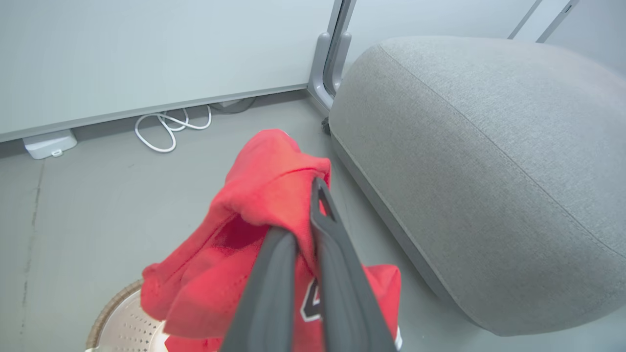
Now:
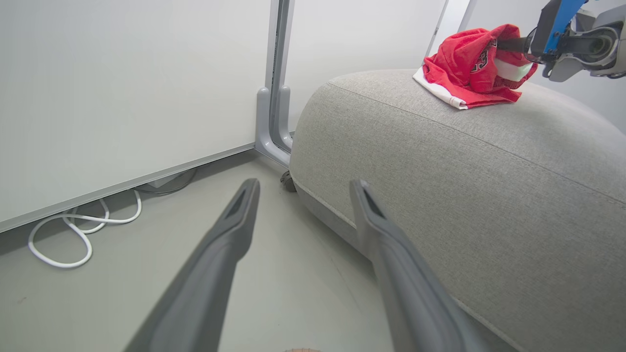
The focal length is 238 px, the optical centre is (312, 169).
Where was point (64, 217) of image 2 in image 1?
[158, 115]
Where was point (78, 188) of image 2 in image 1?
[170, 97]
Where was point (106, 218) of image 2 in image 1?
[186, 122]
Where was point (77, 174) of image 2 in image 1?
[170, 86]
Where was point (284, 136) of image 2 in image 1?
[336, 81]
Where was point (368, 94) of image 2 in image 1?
[407, 65]
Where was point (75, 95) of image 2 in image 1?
[174, 25]
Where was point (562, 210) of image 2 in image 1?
[519, 208]
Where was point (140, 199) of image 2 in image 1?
[210, 114]
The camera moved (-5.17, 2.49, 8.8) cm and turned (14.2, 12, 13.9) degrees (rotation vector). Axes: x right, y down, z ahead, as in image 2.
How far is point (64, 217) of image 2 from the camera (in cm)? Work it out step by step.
In image 1: (158, 115)
Lens distortion: too large to triangulate
Depth by eye ≈ 46.0 cm
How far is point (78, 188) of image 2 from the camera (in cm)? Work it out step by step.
In image 1: (170, 97)
Lens distortion: too large to triangulate
Depth by eye ≈ 42.3 cm
